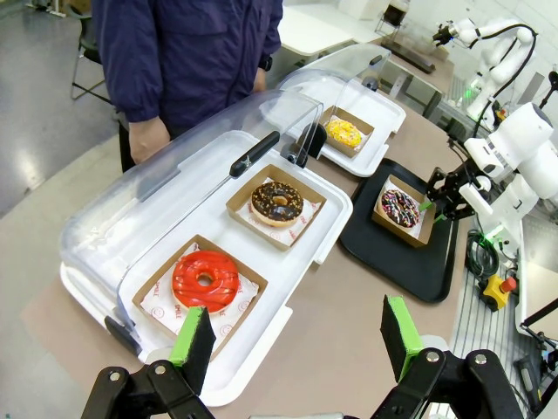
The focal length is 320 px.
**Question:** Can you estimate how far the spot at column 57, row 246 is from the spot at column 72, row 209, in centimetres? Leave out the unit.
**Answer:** 22.9

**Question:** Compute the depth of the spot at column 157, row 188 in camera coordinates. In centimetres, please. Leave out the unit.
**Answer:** 34.0

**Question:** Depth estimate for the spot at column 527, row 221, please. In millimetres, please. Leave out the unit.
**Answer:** 957

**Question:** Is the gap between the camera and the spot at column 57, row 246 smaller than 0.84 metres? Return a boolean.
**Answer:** false

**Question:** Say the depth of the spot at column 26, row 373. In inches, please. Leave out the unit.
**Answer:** 32.8

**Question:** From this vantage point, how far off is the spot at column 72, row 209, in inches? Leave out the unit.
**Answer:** 53.9

